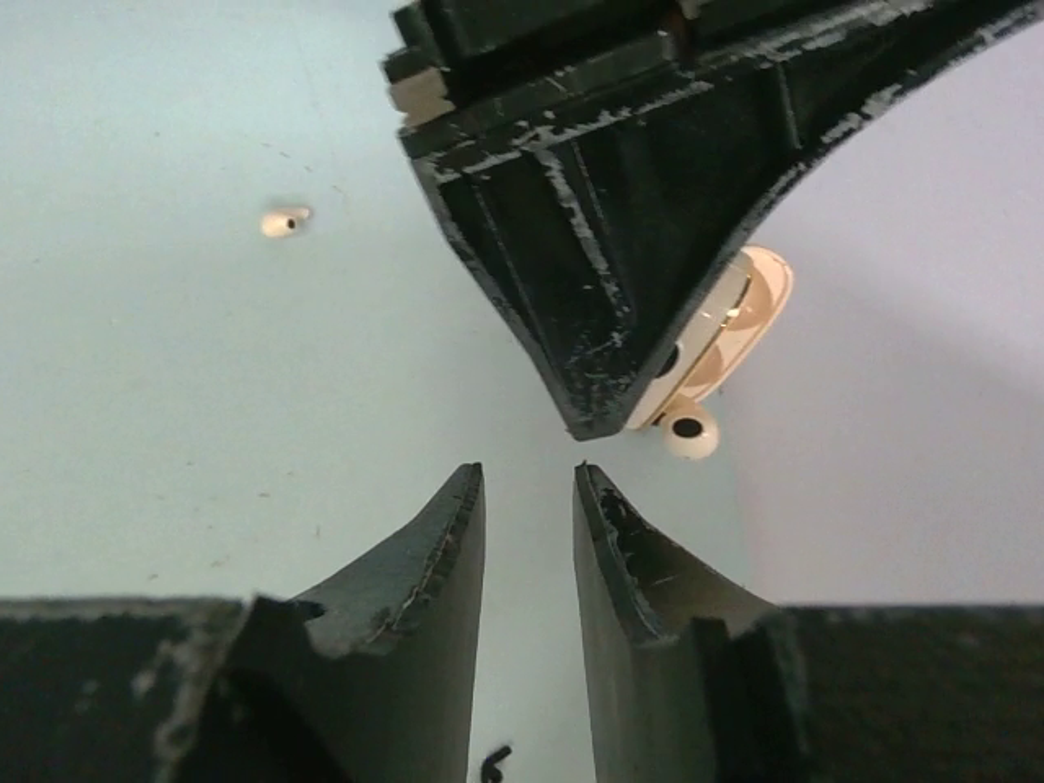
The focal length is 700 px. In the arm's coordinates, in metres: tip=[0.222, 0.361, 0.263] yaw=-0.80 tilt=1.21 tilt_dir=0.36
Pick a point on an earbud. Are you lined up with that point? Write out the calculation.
Earbud: at (690, 424)
Going straight down, the gripper lands at: (139, 484)
Error right in the picture ≈ 0.051 m
Error up in the picture ≈ 0.013 m
Picture right, in the arm's axes = (cos(yaw), sin(yaw)) = (cos(-0.80), sin(-0.80)) = (0.697, -0.717)
Picture up, in the arm's axes = (-sin(yaw), cos(yaw)) = (0.717, 0.697)
Move = error right × picture right + error up × picture up = 0.051 × (0.697, -0.717) + 0.013 × (0.717, 0.697) = (0.045, -0.028) m
New position = tip + move = (0.222, 0.361) + (0.045, -0.028) = (0.267, 0.333) m
Distance to move = √(0.045² + (-0.028)²) = 0.053 m
Lined up (within 0.02 m)? 0.053 ≥ 0.02, so no
